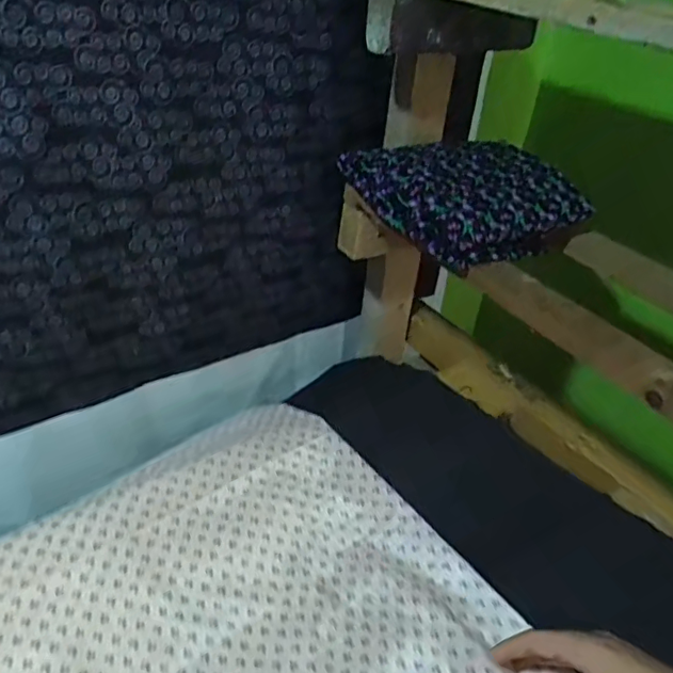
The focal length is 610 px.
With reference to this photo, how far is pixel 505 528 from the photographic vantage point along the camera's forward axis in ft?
2.283

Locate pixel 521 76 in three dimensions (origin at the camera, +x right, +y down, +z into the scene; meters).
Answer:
(0.266, -0.376, 0.883)

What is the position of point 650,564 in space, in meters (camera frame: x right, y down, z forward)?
(0.300, 0.219, 0.586)

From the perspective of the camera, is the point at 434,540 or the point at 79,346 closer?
the point at 434,540

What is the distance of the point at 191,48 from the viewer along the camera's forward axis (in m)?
0.573

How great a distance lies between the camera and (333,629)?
0.491m

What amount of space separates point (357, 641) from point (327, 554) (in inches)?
3.36

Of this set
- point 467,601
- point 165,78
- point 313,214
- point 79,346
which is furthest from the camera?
point 313,214

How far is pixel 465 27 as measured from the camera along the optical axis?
57.2 cm

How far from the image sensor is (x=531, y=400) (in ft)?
2.383

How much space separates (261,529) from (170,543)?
0.081 m

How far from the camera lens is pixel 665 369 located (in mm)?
451

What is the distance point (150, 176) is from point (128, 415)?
1.064ft

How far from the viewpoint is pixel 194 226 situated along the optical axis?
2.183ft

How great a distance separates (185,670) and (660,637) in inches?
17.79

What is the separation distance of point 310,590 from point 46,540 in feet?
0.744

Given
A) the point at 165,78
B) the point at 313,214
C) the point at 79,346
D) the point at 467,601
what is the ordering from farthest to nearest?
the point at 313,214
the point at 79,346
the point at 165,78
the point at 467,601

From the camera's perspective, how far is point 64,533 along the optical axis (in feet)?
1.706

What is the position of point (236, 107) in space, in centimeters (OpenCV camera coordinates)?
(-10.4, -23.7, 63.1)

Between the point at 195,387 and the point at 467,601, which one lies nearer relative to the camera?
the point at 467,601

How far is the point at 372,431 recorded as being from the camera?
2.581ft

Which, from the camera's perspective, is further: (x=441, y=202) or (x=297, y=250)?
(x=297, y=250)

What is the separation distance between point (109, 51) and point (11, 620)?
1.538 ft
